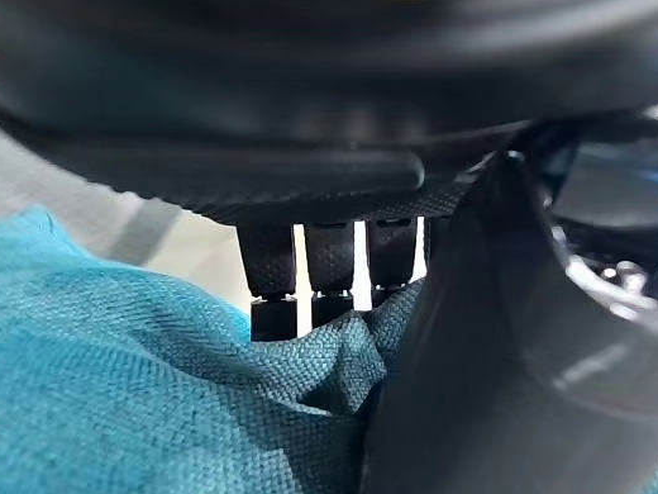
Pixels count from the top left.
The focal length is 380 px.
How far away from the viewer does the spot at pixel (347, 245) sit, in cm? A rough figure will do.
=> 12 cm
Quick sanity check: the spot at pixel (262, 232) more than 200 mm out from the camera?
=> Nope
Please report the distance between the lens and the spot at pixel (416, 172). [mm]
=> 67 mm
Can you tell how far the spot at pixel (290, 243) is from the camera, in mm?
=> 123 mm
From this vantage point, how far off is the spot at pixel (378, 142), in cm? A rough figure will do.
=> 6 cm
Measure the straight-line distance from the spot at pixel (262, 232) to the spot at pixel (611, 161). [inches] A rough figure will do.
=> 4 in
